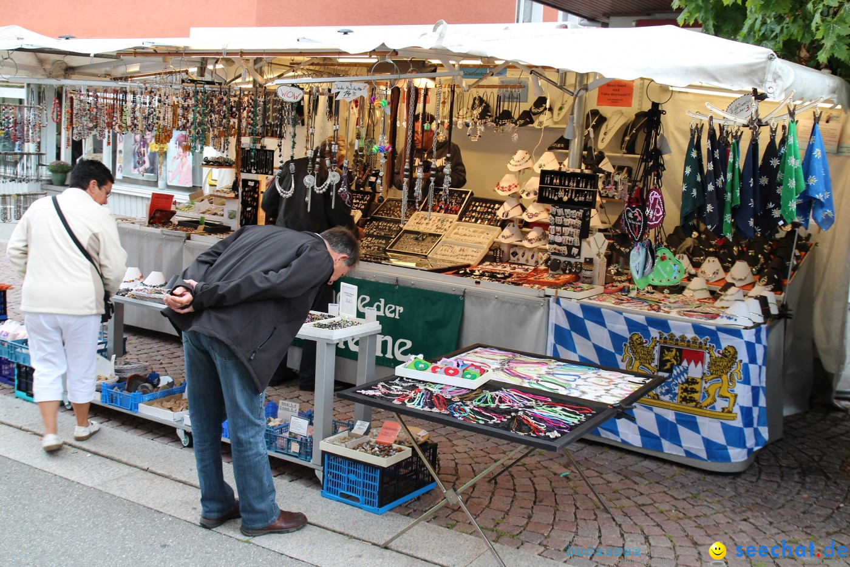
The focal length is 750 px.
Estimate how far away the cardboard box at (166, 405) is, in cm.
482.0
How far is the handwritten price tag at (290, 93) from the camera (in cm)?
537.1
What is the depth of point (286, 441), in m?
4.352
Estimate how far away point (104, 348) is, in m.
5.816
